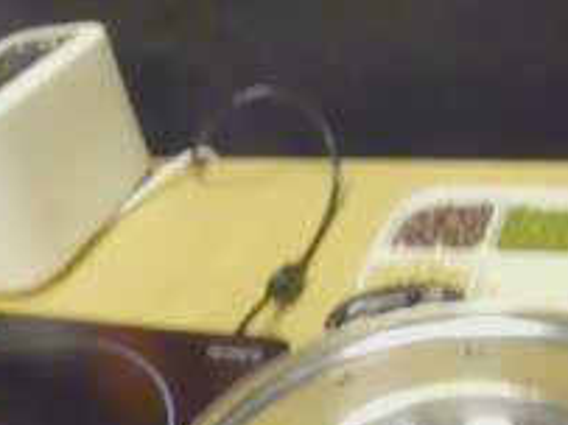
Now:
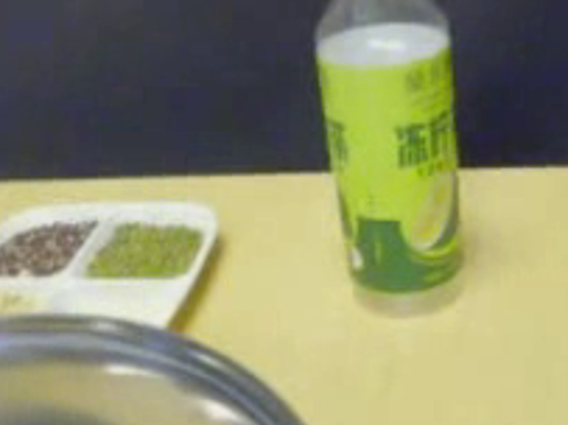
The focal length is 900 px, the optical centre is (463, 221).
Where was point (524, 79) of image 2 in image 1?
out of view
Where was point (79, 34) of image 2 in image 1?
[431, 36]
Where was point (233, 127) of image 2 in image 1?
out of view
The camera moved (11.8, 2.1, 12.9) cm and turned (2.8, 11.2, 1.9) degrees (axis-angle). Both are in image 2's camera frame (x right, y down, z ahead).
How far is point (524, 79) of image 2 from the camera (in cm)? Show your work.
Match in image 1: out of view, so can't triangulate
Depth ~ 68.0 cm
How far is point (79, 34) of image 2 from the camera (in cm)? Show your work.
Match in image 1: (431, 36)
Lens distortion: too large to triangulate
Depth ~ 66.7 cm
